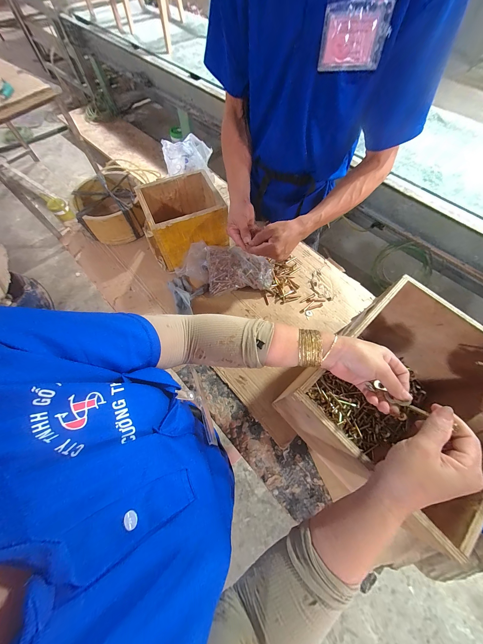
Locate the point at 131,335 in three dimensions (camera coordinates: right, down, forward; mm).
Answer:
(-116, 15, 232)

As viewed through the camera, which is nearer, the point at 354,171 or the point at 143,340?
the point at 143,340

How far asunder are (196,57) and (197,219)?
2.16 metres

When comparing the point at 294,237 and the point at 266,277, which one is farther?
the point at 266,277

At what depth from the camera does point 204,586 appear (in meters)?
0.18

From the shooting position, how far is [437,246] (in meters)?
1.18

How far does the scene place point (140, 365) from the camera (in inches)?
9.36

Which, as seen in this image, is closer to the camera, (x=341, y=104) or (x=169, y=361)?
(x=169, y=361)

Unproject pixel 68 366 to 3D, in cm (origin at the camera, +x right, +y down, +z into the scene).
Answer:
(-14.2, 3.6, 18.1)

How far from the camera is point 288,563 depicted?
24.6 cm

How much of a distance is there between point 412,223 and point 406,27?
3.478ft

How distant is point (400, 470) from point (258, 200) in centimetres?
76.4

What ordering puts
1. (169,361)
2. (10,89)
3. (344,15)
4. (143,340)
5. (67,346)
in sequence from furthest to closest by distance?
(10,89)
(344,15)
(169,361)
(143,340)
(67,346)

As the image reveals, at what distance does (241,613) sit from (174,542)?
15.4 centimetres

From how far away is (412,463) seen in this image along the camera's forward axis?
223 mm

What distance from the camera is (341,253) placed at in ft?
6.64

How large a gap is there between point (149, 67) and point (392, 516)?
9.319 feet

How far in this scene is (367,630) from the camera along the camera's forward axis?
937 mm

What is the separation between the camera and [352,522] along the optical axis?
235mm

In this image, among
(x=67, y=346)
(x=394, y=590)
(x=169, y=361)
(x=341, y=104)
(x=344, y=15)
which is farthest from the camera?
(x=394, y=590)

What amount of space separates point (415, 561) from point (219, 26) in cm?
122.1

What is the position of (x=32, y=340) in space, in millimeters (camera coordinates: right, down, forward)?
(-159, 14, 169)

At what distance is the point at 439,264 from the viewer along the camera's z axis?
157.7cm
